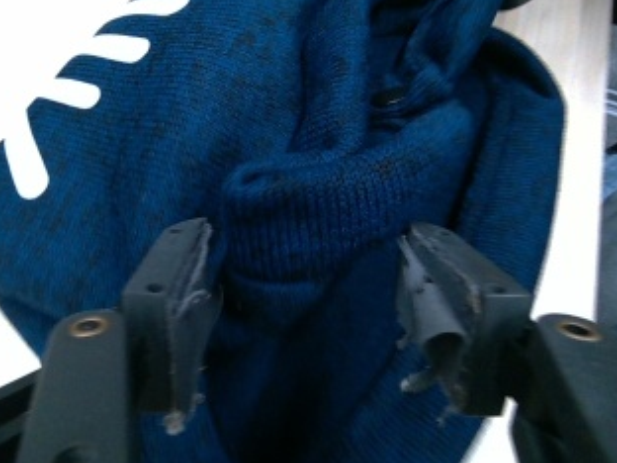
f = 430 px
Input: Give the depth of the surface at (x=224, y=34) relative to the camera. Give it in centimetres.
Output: 14.9 centimetres
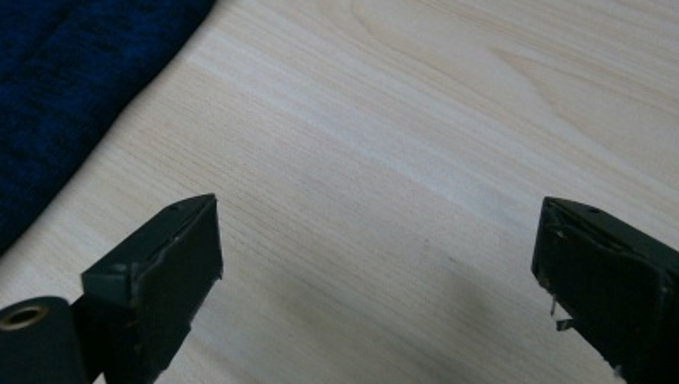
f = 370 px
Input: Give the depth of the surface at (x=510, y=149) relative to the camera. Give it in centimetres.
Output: 13.7 centimetres
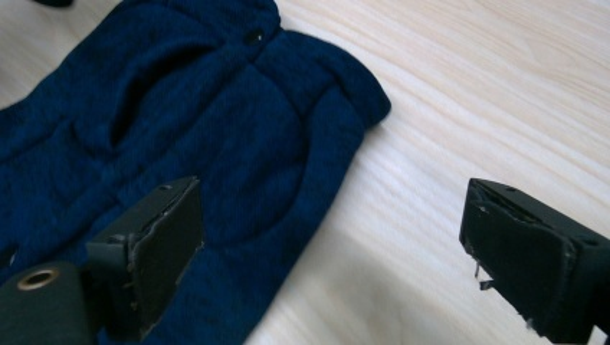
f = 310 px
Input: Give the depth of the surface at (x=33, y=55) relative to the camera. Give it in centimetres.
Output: 22.2 centimetres
